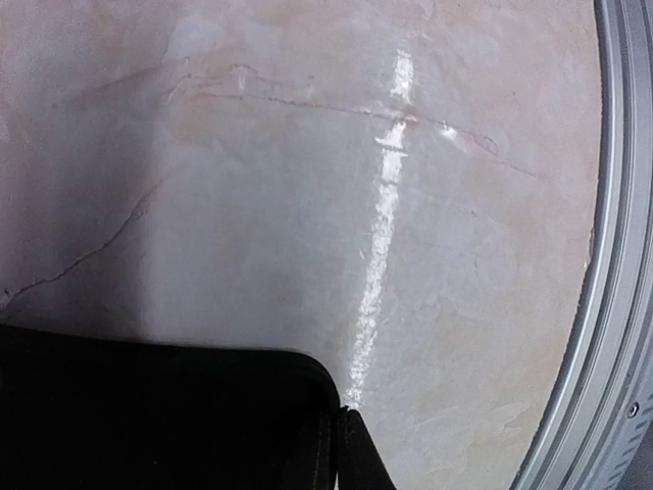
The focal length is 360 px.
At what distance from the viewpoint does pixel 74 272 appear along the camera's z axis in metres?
0.081

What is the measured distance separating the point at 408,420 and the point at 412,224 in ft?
0.213

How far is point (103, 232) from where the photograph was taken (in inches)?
3.22

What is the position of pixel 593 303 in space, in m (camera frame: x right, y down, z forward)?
(0.110, 0.024, 0.120)

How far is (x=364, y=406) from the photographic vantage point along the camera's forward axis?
0.104 meters

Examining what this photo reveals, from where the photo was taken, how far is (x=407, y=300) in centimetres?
10.2

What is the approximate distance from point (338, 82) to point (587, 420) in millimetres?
188

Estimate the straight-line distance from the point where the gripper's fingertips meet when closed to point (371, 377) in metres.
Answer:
0.019

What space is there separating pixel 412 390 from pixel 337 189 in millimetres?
67

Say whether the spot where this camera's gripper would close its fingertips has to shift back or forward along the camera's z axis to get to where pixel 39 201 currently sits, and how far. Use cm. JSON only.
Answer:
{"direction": "back", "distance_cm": 1.8}

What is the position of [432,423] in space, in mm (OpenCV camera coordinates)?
(36, 61, 111)

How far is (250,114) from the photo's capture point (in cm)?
8.6

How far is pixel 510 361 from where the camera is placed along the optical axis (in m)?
0.114

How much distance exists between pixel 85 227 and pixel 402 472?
131 millimetres

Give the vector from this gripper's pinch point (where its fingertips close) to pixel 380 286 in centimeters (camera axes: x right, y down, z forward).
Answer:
(1.3, -3.9, 0.5)

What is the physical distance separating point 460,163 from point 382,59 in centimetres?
3.7

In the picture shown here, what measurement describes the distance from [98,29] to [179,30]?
0.025 metres

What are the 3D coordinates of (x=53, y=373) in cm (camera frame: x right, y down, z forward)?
(-8.1, 3.7, 8.0)

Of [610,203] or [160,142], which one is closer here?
[160,142]

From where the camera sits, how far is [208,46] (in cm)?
8.0

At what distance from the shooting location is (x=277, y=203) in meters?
0.090

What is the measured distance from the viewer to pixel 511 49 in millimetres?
98

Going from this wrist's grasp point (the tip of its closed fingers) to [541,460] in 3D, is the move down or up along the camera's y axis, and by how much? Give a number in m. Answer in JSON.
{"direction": "down", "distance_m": 0.053}
